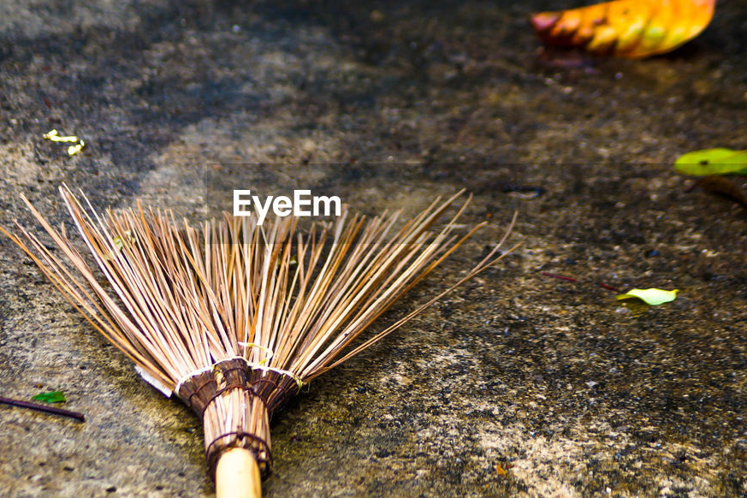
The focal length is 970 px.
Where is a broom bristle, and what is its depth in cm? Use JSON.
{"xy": [241, 300], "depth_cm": 70.2}
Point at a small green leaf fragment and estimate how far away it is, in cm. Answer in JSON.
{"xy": [742, 163], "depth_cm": 90.6}
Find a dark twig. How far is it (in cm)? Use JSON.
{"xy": [3, 400], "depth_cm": 65.8}
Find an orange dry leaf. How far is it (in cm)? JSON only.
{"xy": [638, 16], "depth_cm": 106.4}
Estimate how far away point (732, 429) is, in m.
0.684
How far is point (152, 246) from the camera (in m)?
0.732
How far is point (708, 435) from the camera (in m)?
0.680
